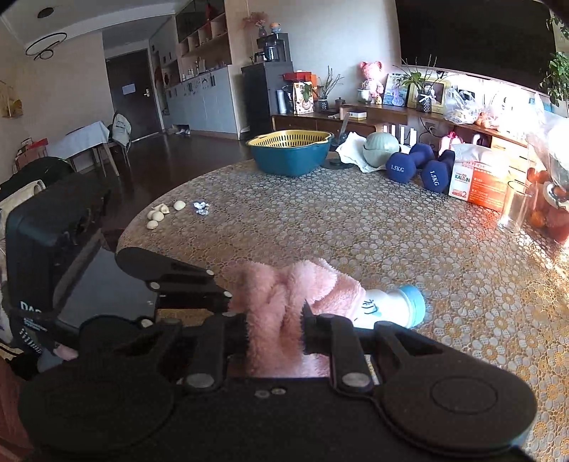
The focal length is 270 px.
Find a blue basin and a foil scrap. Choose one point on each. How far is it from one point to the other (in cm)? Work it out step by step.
Blue basin: pixel (290, 156), depth ≈ 52.1 cm
Foil scrap: pixel (201, 208), depth ≈ 48.8 cm
Difference across the image ≈ 20.3 cm
Depth difference = 52.1 - 48.8 = 3.3 cm
Total distance = √(difference across the image² + depth difference²) = √(20.3² + 3.3²) = 20.6 cm
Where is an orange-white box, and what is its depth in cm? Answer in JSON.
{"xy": [477, 183], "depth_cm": 37.9}
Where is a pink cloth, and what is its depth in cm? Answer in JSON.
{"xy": [285, 295], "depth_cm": 11.7}
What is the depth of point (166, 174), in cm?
242.5
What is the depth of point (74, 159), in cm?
319.5
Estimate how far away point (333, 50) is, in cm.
191.6
